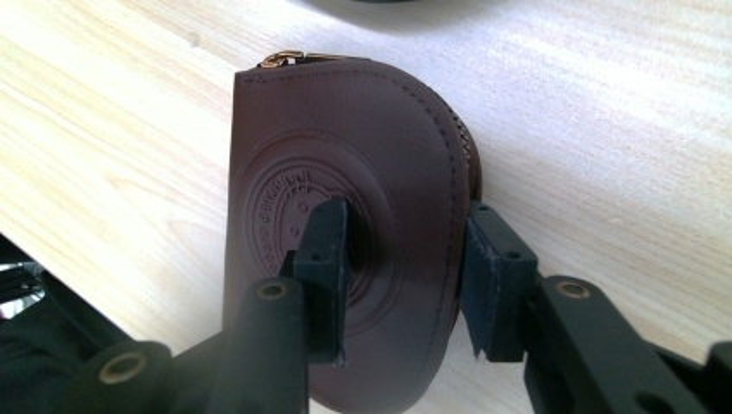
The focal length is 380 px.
Operator: Which one is more distant from the lens: point column 631, row 78 or point column 123, row 273?
Robot: That's point column 123, row 273.
Operator: Camera-to-zipped pouch seen at column 397, row 228 range, in inches?
Robot: Estimated at 3.6 inches.
Operator: Give me the range from the camera to point column 280, row 73. Report lengths in inches.
Robot: 3.9 inches from the camera.
Operator: Judging from the image, how far is the zipped pouch seen at column 397, row 228 from point column 130, row 271, in inches?
Robot: ~6.4 inches
Operator: Guess how far point column 361, row 387 is from the lens. Report lengths in inches.
Robot: 4.1 inches.
Operator: Which one's further back, point column 548, row 45 or point column 130, row 271?
Robot: It's point column 130, row 271.
